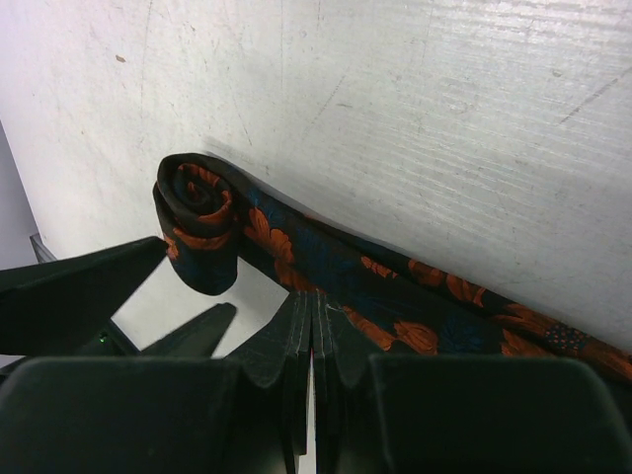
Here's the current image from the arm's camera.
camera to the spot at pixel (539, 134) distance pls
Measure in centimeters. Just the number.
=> 11.1
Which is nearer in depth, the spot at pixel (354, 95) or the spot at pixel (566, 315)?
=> spot at pixel (566, 315)
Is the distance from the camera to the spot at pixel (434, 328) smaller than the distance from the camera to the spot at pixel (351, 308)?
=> yes
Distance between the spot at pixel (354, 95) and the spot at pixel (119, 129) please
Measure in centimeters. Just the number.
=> 22.1
